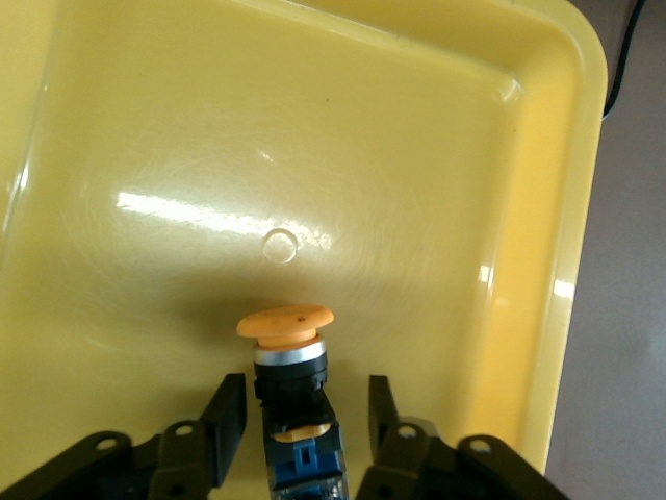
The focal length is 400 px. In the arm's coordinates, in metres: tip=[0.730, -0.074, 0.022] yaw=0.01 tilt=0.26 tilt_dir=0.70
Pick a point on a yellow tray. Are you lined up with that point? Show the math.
Yellow tray: at (380, 160)
Where the gripper would land: (309, 398)
Offset right in the picture: about 0.038 m
Offset up in the picture: about 0.104 m
Picture right, in the arm's axes = (cos(yaw), sin(yaw)) = (cos(0.01), sin(0.01)) = (1.000, 0.010)
Picture up, in the arm's axes = (-sin(yaw), cos(yaw)) = (-0.010, 1.000)
Move = offset right * picture right + offset up * picture up = 0.038 * (1.000, 0.010) + 0.104 * (-0.010, 1.000) = (0.037, 0.104) m
New position = tip + move = (0.730, -0.074) + (0.037, 0.104) = (0.767, 0.030) m
Distance to move = sqrt(0.037^2 + 0.104^2) = 0.110 m
Lined up (within 0.02 m)? 0.110 >= 0.02, so no
